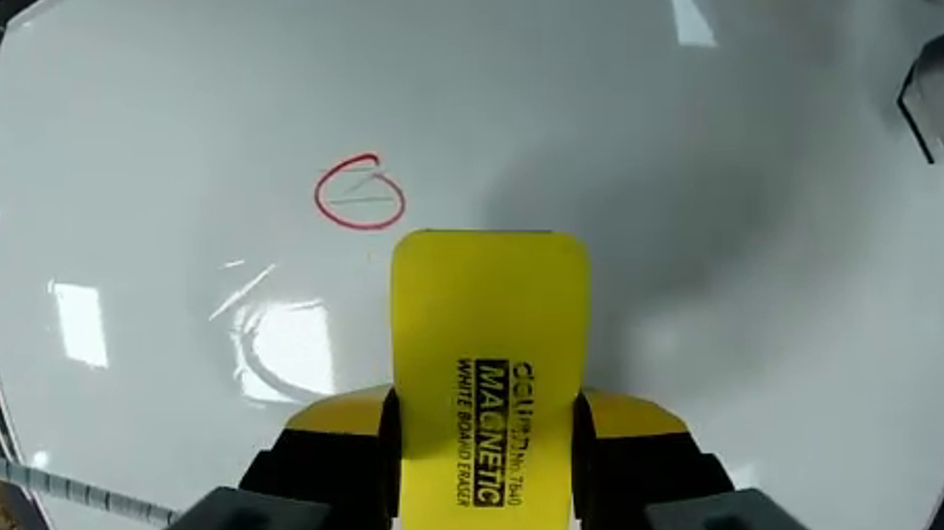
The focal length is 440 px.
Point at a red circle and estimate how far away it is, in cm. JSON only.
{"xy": [361, 197], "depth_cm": 17.0}
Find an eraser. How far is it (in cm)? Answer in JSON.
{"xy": [489, 390], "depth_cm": 9.2}
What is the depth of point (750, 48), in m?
0.172
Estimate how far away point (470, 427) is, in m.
0.090
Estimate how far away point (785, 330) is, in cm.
16.8
